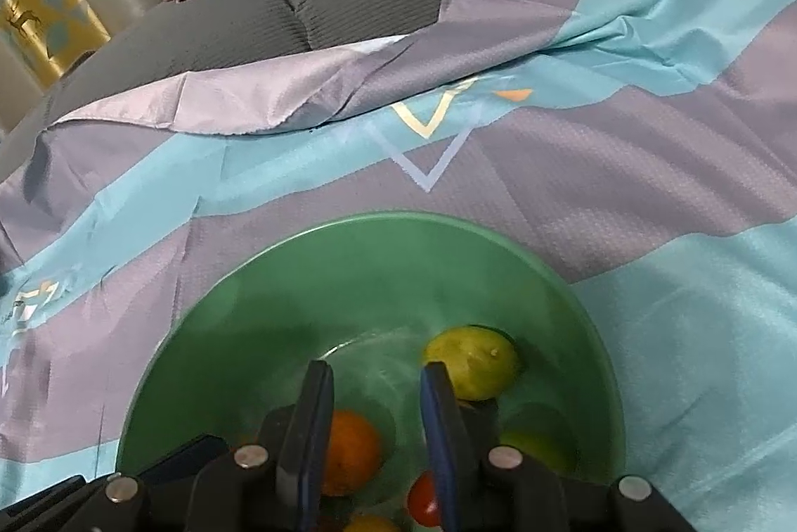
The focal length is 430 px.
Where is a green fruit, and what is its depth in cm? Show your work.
Pixel: (481, 360)
Opposite edges: (445, 330), (504, 390)
Size in pixels = sqrt((504 - 445)**2 + (390 - 330)**2) = 84 px
Actual size ~ 3.8 cm
Depth = focal length * actual size / size in pixels = 430 * 3.8 / 84 = 19.5 cm
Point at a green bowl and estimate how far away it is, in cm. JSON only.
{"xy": [355, 293], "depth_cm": 21.9}
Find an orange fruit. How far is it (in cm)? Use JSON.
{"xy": [351, 465], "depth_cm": 17.1}
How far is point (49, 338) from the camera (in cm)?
37.3
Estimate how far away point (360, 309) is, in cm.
22.6
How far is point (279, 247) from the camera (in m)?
0.20
